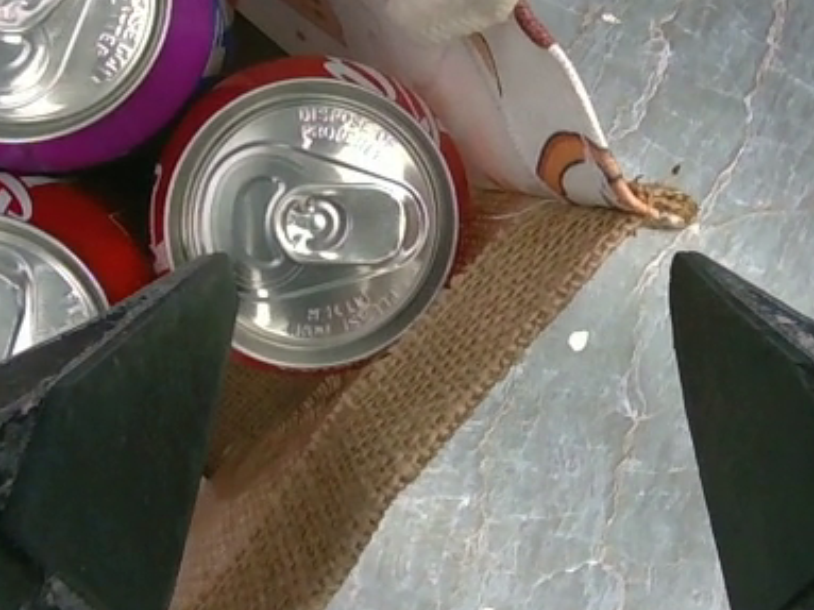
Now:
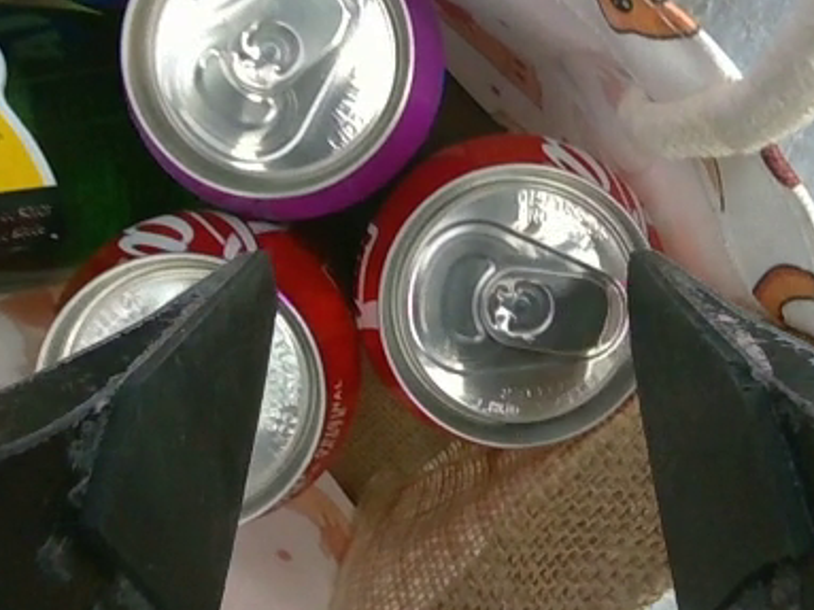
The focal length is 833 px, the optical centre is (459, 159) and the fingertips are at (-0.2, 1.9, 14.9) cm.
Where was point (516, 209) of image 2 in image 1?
[298, 126]
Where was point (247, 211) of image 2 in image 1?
[18, 166]
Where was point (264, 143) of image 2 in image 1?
[21, 86]
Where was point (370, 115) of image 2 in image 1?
[134, 46]
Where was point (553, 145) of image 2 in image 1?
[336, 62]
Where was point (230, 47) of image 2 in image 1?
out of view
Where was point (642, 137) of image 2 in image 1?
[409, 24]
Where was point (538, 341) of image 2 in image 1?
[338, 255]
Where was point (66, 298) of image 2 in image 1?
out of view
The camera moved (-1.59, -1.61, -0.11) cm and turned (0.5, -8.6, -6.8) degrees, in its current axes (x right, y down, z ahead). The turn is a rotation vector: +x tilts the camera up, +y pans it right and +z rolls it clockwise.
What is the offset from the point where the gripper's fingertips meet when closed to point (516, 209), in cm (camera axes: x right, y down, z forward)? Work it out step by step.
In image 1: (298, 126)
Lens distortion: small
With the camera's turn undone = (298, 126) rotated by (-0.5, 8.6, 6.8) degrees = (429, 123)
Shift in x = 429 - 516 = -87 px
Pixels from centre = 429 - 459 = -30 px
Depth = (focal length * move right - pixels from centre * move ahead) / shift = (833 * (-1.59) - (-30) * (-0.11)) / (-87) = (-1324.47 - 3.3) / (-87) = -1327.77 / (-87) = 15.3 cm
Right of the camera = (x - centre x) * depth / focal length = (516 - 459) * 15.3 / 833 = 1.0 cm
Down from the camera = (y - centre y) * depth / focal length = (209 - 159) * 15.3 / 833 = 0.9 cm
Offset = (right, down, depth) - fingertips = (1.0, 0.9, 15.3) - (-0.2, 1.9, 14.9) = (1.2, -1.0, 0.4) cm
Between the fingers? maybe
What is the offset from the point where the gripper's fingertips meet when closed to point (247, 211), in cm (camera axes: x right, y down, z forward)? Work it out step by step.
In image 1: (18, 166)
Lens distortion: small
With the camera's turn undone = (18, 166) rotated by (-0.5, 8.6, 6.8) degrees = (169, 131)
Shift in y = 131 - 211 = -80 px
Pixels from centre = 131 - 159 = -28 px
Depth = (focal length * move down - pixels from centre * move ahead) / shift = (833 * (-1.61) - (-28) * (-0.11)) / (-80) = (-1341.13 - 3.08) / (-80) = -1344.21 / (-80) = 16.8 cm
Right of the camera = (x - centre x) * depth / focal length = (247 - 459) * 16.8 / 833 = -4.3 cm
Down from the camera = (y - centre y) * depth / focal length = (211 - 159) * 16.8 / 833 = 1.0 cm
Offset = (right, down, depth) - fingertips = (-4.3, 1.0, 16.8) - (-0.2, 1.9, 14.9) = (-4.1, -0.9, 1.9) cm
Between the fingers? no
